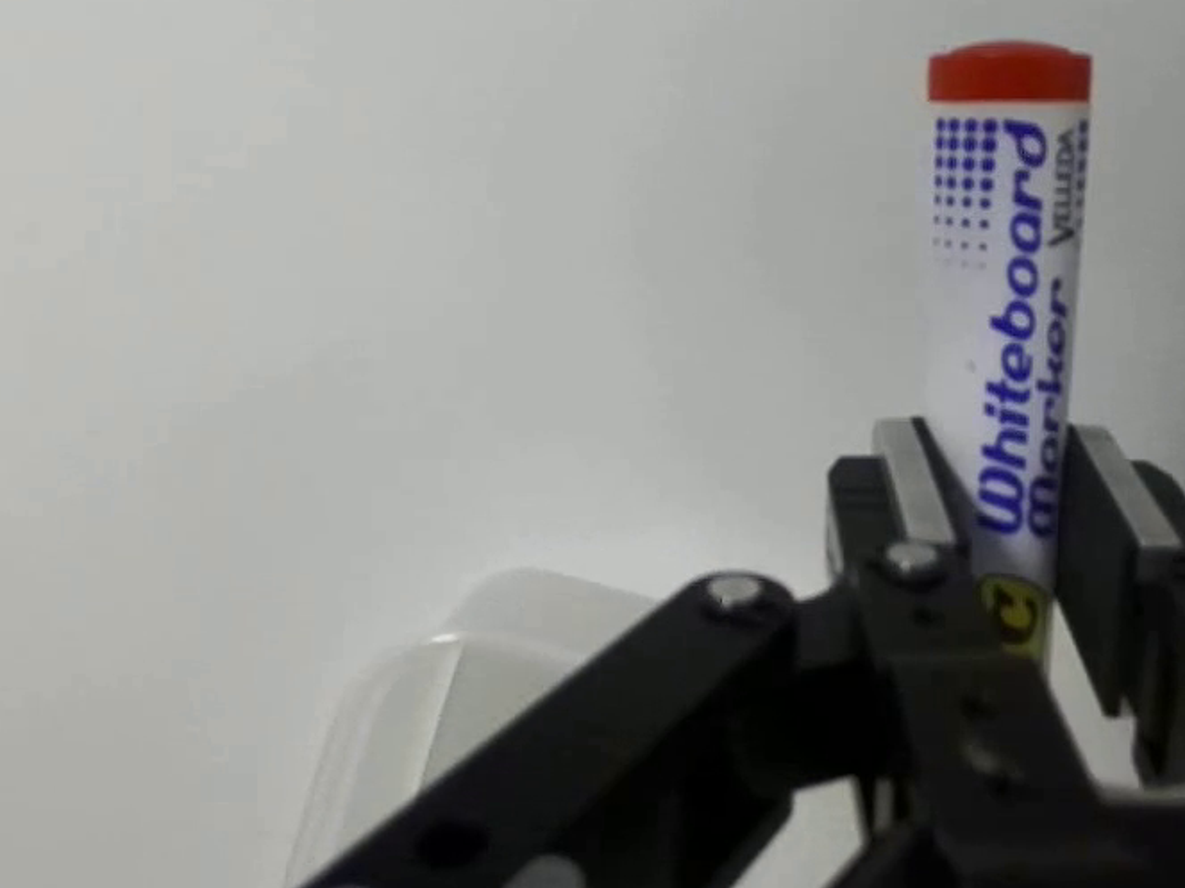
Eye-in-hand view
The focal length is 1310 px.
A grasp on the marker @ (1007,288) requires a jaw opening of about 18 millimetres.
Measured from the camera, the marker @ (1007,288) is 157 millimetres away.
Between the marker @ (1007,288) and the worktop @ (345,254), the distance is 162 millimetres.
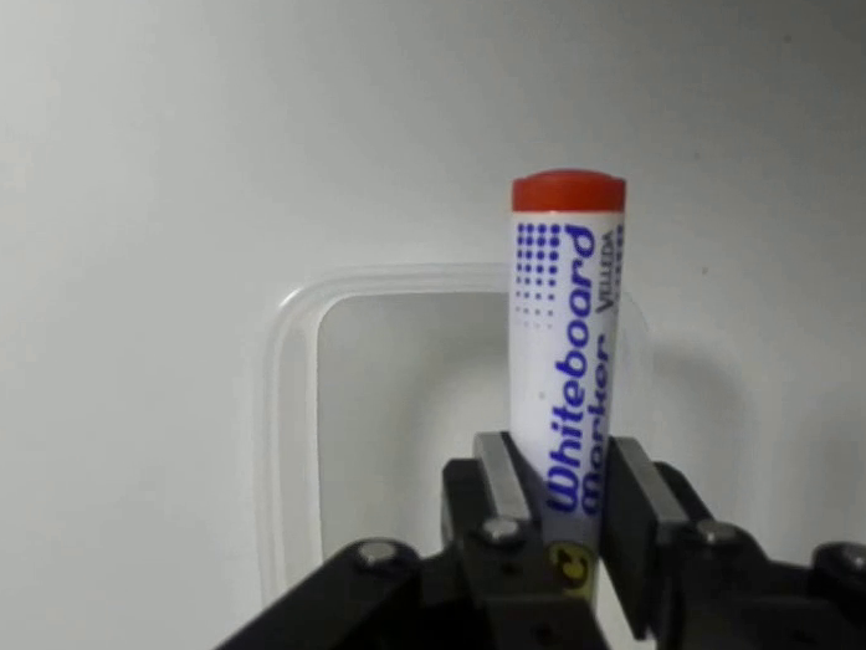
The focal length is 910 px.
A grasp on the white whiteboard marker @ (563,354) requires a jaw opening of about 19 millimetres.
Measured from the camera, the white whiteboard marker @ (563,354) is 158 millimetres away.
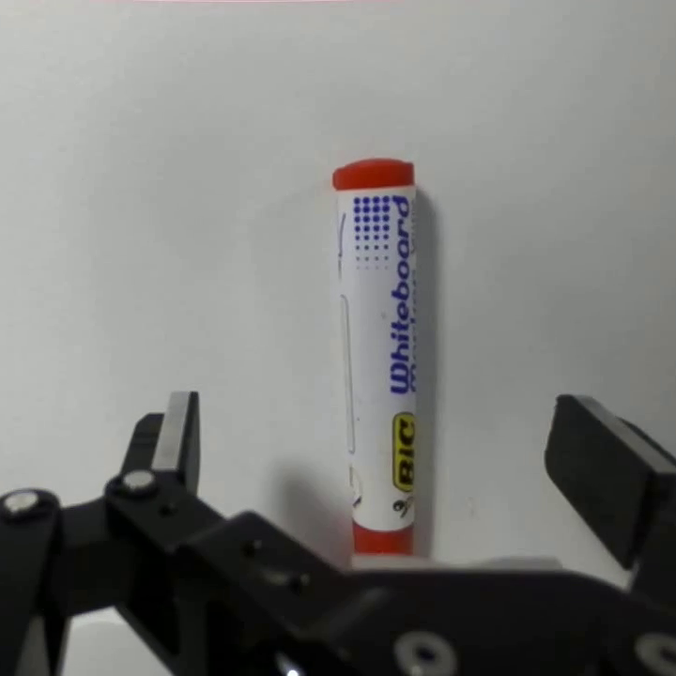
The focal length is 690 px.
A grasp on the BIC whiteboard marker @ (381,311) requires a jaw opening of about 18 millimetres.
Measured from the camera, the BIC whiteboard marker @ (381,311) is 172 millimetres away.
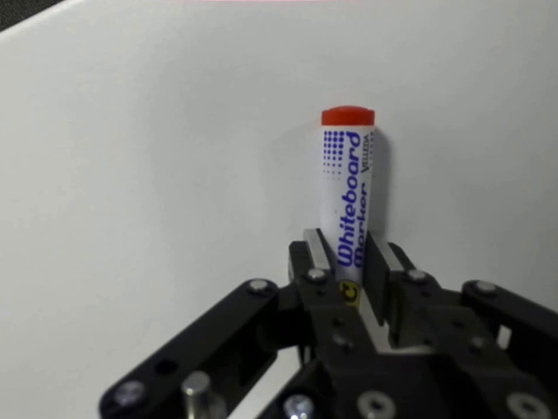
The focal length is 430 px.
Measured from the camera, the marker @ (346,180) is 157 millimetres away.
